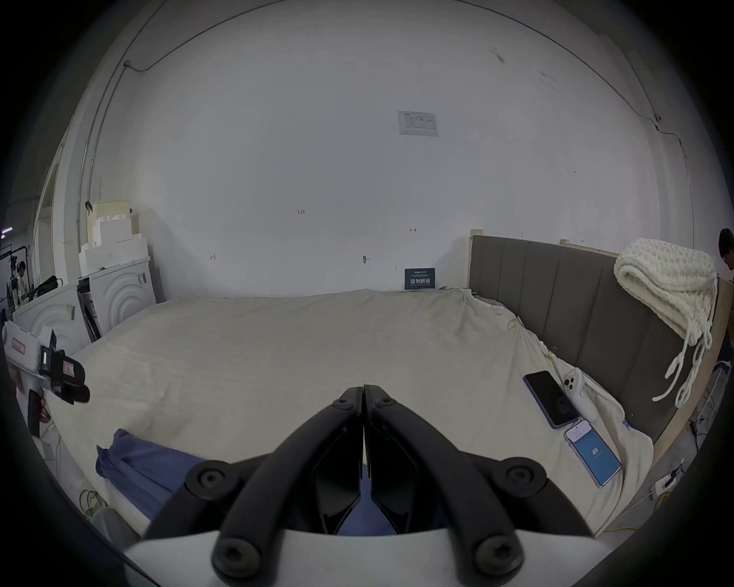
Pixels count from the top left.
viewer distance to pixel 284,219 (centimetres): 112
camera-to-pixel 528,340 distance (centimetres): 51
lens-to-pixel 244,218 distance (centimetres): 111
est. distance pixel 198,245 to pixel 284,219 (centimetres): 66
